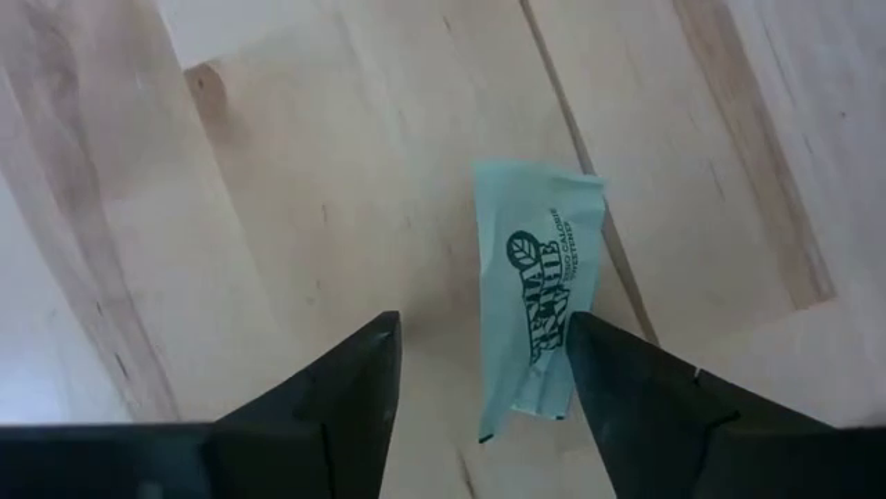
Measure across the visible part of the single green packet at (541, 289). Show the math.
Actual size ≈ 6.1 cm
Edge pixels: (539, 164), (544, 417)
Size in the image = √((544 − 539)² + (417 − 164)²) = 253 px
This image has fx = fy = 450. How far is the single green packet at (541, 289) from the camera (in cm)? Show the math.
Depth = focal length × actual size / size in the image = 450 × 6.1 / 253 = 10.8 cm
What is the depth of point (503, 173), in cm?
10.4
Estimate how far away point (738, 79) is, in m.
0.10
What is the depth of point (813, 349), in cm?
10.5
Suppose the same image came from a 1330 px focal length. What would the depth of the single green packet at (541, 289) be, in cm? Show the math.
Depth = focal length × actual size / size in the image = 1330 × 6.1 / 253 = 32.1 cm
